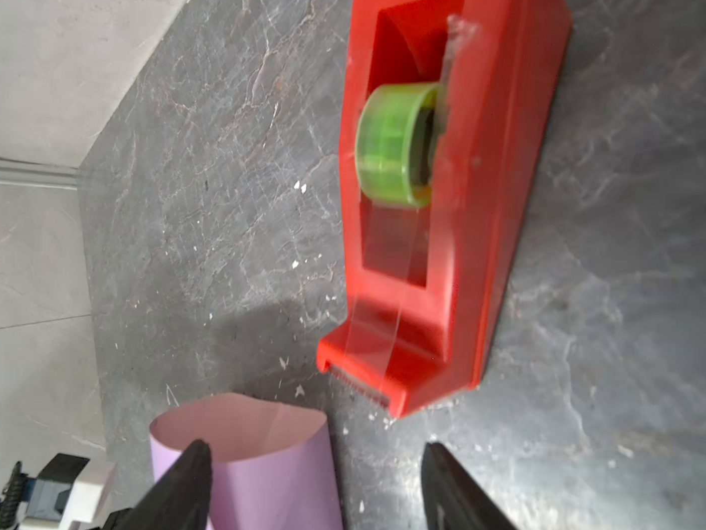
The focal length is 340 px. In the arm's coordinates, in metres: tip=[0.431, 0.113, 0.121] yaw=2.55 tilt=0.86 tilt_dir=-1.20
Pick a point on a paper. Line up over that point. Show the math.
Paper: pixel (276, 513)
Where the gripper would land: (387, 410)
Error right in the image ≈ -0.079 m
Error up in the image ≈ -0.081 m
Image right, in the arm's axes = (cos(yaw), sin(yaw)) = (cos(2.55), sin(2.55)) = (-0.830, 0.558)
Image up, in the arm's axes = (-sin(yaw), cos(yaw)) = (-0.558, -0.830)
Move = error right × image right + error up × image up = -0.079 × (-0.830, 0.558) + (-0.081) × (-0.558, -0.830) = (0.111, 0.023) m
Target = tip + move = (0.431, 0.113) + (0.111, 0.023) = (0.542, 0.136) m
Distance to move = √(0.111² + 0.023²) = 0.113 m
Lined up before moving (within 0.02 m)? 0.113 ≥ 0.02, so no
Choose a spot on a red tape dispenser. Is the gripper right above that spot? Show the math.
Red tape dispenser: pixel (460, 30)
Where the gripper would land: (387, 410)
Error right in the image ≈ 0.028 m
Error up in the image ≈ 0.113 m
Image right, in the arm's axes = (cos(yaw), sin(yaw)) = (cos(2.55), sin(2.55)) = (-0.830, 0.558)
Image up, in the arm's axes = (-sin(yaw), cos(yaw)) = (-0.558, -0.830)
Move = error right × image right + error up × image up = 0.028 × (-0.830, 0.558) + 0.113 × (-0.558, -0.830) = (-0.086, -0.078) m
Target = tip + move = (0.431, 0.113) + (-0.086, -0.078) = (0.345, 0.035) m
Distance to move = √((-0.086)² + (-0.078)²) = 0.116 m
Lined up (within 0.02 m)? 0.116 ≥ 0.02, so no
